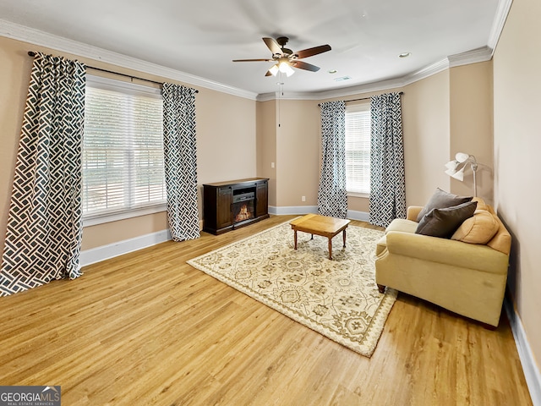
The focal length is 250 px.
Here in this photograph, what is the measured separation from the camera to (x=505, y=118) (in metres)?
2.63

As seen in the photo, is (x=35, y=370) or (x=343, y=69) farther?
(x=343, y=69)

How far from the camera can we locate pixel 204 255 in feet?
12.1

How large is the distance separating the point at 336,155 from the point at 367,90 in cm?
143

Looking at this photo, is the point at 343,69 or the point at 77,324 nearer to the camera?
the point at 77,324

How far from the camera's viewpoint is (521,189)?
1.99 meters

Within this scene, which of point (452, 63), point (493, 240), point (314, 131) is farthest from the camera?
point (314, 131)

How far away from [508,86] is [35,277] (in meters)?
5.47

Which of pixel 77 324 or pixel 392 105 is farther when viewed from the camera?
pixel 392 105

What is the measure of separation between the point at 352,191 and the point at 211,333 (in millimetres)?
4543

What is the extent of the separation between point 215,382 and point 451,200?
9.83ft

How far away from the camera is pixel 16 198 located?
9.16ft

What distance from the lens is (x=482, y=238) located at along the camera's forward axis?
81.4 inches

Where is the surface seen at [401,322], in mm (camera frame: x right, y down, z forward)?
(1149, 1052, 2199)

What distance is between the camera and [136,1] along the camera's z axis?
2.33m

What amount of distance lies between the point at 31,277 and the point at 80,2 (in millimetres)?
2952

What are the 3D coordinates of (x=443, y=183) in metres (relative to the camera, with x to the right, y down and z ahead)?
(2.79, -0.32, 4.04)

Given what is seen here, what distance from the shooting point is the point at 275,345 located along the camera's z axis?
6.42ft

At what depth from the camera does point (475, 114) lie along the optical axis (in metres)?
3.61

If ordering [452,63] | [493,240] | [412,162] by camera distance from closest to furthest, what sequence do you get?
[493,240], [452,63], [412,162]

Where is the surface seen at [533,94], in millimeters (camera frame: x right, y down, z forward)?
(1820, -751, 1728)

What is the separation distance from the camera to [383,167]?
5016mm

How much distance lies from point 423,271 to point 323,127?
13.8 feet
